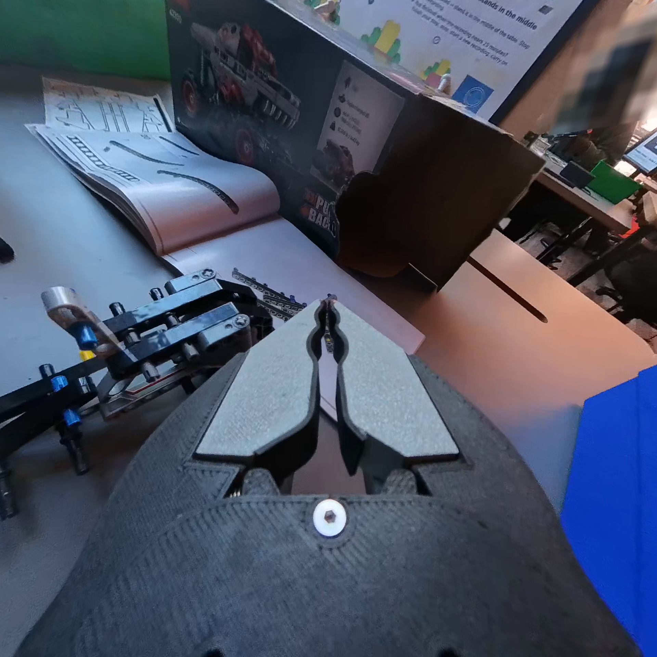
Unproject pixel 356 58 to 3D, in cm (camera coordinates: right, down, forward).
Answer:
(1.9, -18.0, 18.4)

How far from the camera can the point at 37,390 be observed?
123 millimetres

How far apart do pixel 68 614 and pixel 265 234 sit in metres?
0.256

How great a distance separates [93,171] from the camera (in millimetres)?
217

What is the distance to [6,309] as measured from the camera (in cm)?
15.4

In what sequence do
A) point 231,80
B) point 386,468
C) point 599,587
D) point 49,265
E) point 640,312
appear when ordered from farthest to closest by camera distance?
point 640,312 > point 231,80 > point 49,265 > point 599,587 > point 386,468

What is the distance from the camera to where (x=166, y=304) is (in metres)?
0.122

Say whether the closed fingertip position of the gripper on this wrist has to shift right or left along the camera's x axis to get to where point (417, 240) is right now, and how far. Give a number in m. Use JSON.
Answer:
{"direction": "right", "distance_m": 0.092}

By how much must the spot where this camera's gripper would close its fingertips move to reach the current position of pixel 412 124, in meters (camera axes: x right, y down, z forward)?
(0.058, -0.124, 0.034)

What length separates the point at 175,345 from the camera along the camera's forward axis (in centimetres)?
11.4

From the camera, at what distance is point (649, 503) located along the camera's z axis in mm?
150

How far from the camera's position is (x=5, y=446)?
4.35 inches

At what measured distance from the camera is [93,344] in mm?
88

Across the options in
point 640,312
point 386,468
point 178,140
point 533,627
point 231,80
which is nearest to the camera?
point 533,627

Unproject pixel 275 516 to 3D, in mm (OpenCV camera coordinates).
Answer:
(-10, 34, 50)

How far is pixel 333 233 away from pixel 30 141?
0.885 feet

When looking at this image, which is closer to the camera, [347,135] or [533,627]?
[533,627]

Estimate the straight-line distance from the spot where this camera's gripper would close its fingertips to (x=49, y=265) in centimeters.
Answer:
18.3

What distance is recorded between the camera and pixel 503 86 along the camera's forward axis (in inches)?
10.45

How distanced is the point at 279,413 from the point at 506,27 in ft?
1.302

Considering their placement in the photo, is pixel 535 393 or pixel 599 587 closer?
pixel 599 587

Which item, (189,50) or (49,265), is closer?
(49,265)

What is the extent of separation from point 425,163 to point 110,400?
0.248 m

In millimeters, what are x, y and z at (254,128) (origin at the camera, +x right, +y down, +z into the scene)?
(-70, -187, 258)

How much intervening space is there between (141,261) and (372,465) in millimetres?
215

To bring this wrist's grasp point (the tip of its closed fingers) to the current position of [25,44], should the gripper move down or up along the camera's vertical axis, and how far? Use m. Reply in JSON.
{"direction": "up", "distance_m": 0.280}

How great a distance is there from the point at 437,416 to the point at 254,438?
48 millimetres
